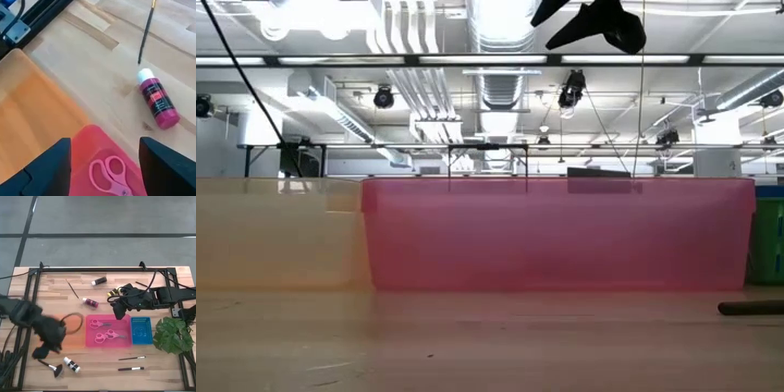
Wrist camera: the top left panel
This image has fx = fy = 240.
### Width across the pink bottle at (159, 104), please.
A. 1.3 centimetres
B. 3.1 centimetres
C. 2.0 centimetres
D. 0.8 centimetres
B

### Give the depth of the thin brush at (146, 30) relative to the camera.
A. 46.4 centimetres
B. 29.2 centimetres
A

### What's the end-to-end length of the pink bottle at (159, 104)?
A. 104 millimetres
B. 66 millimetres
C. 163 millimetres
A

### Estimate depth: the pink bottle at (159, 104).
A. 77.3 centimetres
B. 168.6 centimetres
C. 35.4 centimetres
C

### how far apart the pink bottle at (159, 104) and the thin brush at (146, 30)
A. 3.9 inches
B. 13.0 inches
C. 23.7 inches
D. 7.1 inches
D

